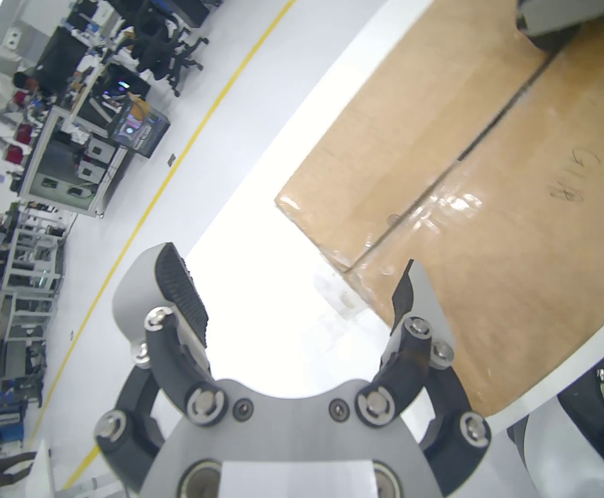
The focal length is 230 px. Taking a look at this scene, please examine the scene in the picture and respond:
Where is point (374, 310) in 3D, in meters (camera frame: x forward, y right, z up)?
(0.171, 0.061, -0.045)

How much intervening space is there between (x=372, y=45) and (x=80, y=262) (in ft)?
13.822

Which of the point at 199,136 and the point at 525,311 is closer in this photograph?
the point at 525,311

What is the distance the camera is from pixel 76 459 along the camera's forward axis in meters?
2.114

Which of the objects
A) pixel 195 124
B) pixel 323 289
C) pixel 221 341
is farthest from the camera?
pixel 195 124

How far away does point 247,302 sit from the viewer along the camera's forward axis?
45.4 cm

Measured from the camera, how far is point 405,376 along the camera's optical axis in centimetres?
7.1

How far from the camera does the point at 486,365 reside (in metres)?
0.128

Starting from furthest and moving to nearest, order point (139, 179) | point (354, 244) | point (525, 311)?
point (139, 179)
point (354, 244)
point (525, 311)

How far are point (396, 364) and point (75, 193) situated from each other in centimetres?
385.3

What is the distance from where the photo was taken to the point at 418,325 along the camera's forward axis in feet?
0.282

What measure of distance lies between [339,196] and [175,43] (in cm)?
309.9

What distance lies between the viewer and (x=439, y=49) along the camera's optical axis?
178 millimetres

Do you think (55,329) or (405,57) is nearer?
(405,57)

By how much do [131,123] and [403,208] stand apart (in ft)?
9.863

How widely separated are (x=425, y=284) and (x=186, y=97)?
3.014 meters

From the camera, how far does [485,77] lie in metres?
0.154

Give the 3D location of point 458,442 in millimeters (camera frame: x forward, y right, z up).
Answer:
(61, 49, -56)

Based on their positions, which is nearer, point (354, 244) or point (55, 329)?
point (354, 244)

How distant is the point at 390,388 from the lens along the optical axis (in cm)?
6.8

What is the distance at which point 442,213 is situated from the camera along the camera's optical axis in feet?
0.512

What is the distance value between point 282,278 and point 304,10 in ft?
7.292

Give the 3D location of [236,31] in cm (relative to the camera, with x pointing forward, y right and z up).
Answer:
(207.4, -56.5, 215.9)
